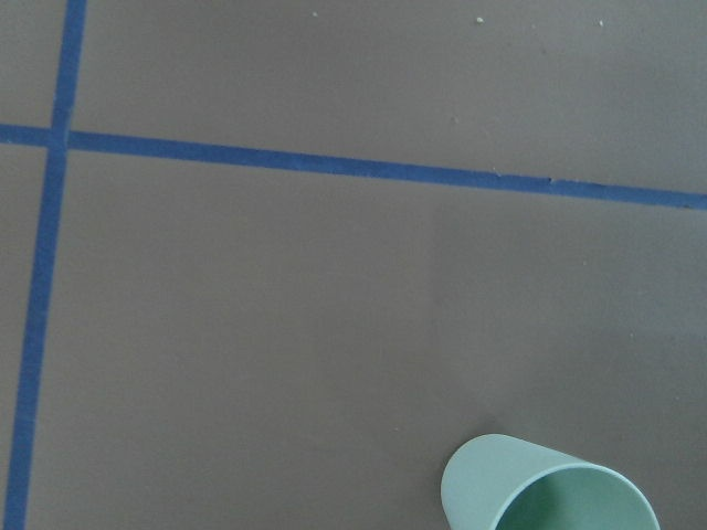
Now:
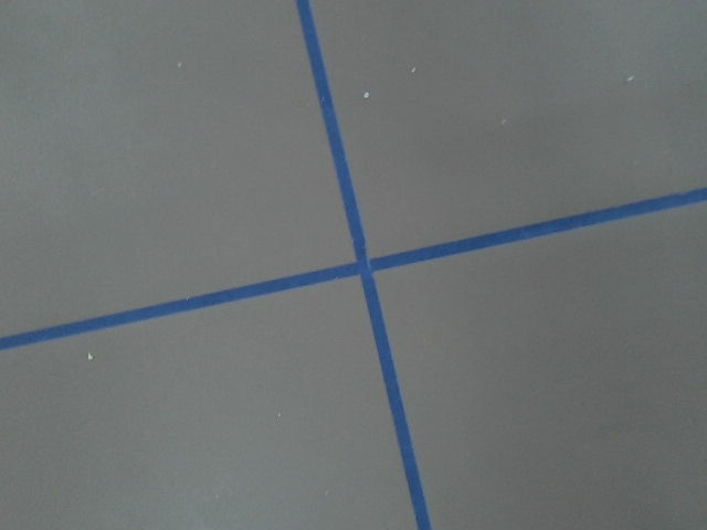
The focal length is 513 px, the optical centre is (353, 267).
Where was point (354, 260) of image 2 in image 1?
[46, 125]
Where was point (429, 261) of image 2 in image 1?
[155, 159]
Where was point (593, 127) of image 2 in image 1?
[418, 60]
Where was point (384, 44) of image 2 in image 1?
out of view
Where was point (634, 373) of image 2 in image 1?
[384, 386]
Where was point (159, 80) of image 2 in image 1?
out of view
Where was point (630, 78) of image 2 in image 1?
[476, 19]
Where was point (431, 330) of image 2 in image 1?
[127, 256]
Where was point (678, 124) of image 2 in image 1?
[517, 91]
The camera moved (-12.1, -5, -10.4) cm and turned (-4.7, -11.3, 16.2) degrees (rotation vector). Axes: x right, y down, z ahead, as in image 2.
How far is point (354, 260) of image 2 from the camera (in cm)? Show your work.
Same point in image 1: (46, 125)
Lens distortion: small
Without the rotation = (46, 125) rotated by (4.7, 11.3, -16.2) degrees = (135, 167)
Shift in x = 135 - 354 = -219 px
Pixels from centre = 135 - 353 = -218 px
Depth = (focal length · move right - pixels from centre · move ahead) / shift = (513 · (-12.1) - (-218) · (-10.4)) / (-219) = (-6207.3 - 2267.2) / (-219) = -8474.5 / (-219) = 38.7 cm
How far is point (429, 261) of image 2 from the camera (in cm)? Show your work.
Same point in image 1: (155, 159)
Lens distortion: small
Without the rotation = (155, 159) rotated by (4.7, 11.3, -16.2) degrees = (234, 166)
Shift in x = 234 - 429 = -195 px
Pixels from centre = 234 - 353 = -119 px
Depth = (focal length · move right - pixels from centre · move ahead) / shift = (513 · (-12.1) - (-119) · (-10.4)) / (-195) = (-6207.3 - 1237.6) / (-195) = -7444.9 / (-195) = 38.2 cm
